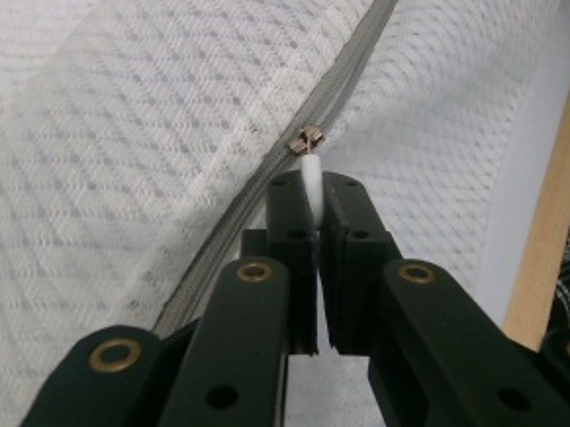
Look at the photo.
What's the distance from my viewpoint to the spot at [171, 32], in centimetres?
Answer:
about 16 centimetres
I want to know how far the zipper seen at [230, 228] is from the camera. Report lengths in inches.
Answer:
about 5 inches
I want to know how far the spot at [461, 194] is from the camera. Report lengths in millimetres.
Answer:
about 175 millimetres
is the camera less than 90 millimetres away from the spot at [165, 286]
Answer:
nope
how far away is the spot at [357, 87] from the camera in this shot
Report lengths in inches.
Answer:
about 7 inches
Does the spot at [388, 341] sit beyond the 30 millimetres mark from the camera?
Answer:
yep
